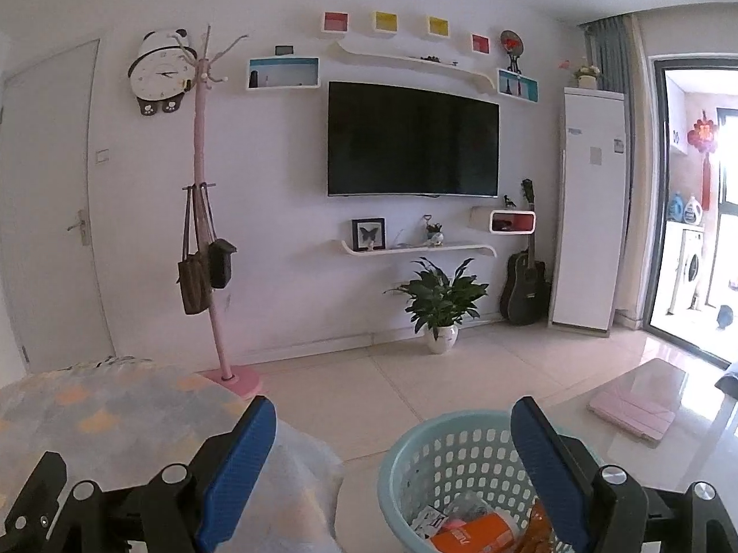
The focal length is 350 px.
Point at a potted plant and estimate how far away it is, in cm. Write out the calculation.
Position in the image: (440, 301)
Endpoints: (410, 318), (475, 278)
Apparent size = √((475 - 410)² + (318 - 278)²) = 76 px
Real size ≈ 41.0 cm
Depth = focal length · real size / apparent size = 350 · 41.0 / 76 = 188.8 cm
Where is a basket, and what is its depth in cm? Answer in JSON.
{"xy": [453, 454], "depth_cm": 45.4}
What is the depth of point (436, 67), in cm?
161.4
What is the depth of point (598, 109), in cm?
168.2
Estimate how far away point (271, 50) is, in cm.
132.1
